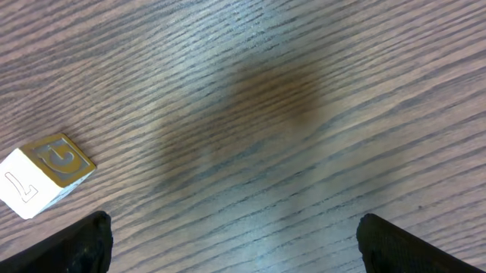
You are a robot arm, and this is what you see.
1. Can you confirm the tan-and-white letter cube at pixel <45, 174> lies to the right of the end effector?
no
2. Forward gap along the gripper's pointing direction between gripper tips and the tan-and-white letter cube at pixel <45, 174> in millimeters? A rough figure will do.
31 mm
3. In the wrist camera, up or down from the end effector centerline, how far is the tan-and-white letter cube at pixel <45, 174> in millimeters? A rough figure will do.
up by 3 mm
